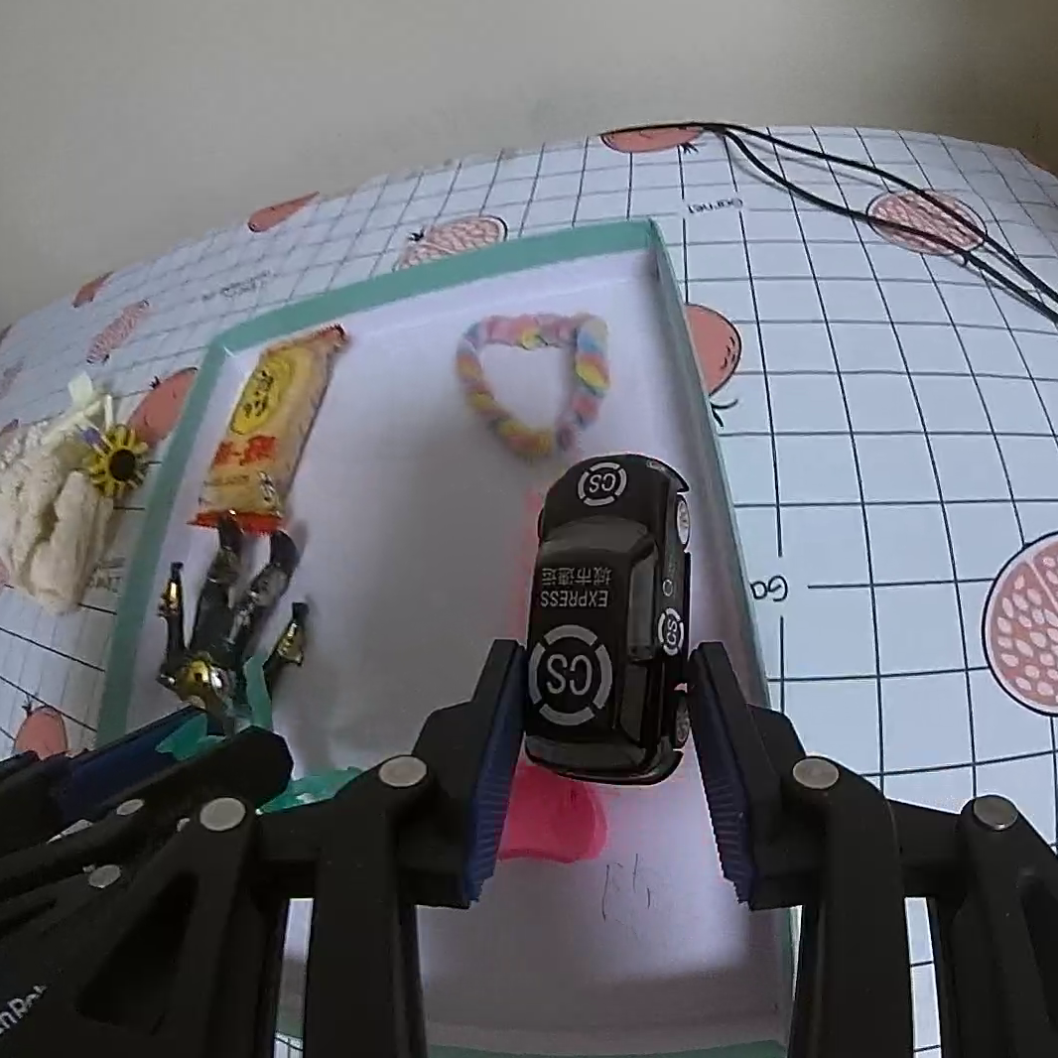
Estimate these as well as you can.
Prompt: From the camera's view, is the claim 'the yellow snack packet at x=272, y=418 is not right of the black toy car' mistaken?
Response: no

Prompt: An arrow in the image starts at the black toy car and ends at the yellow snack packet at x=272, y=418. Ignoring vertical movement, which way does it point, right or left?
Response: left

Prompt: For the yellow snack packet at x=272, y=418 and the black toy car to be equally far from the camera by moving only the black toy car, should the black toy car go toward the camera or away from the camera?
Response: away from the camera

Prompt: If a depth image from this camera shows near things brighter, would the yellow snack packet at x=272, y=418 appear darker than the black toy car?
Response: yes

